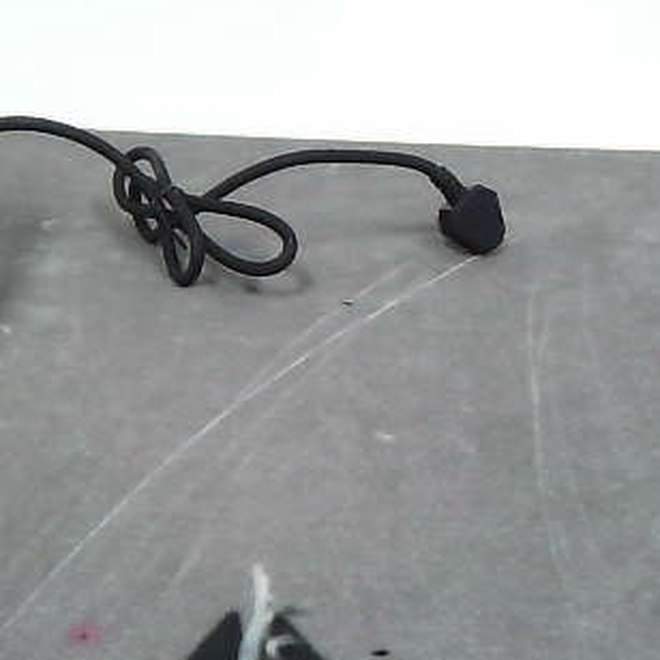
I'd like the distance from the camera to the plug. No need to be exact. Answer: 21 inches
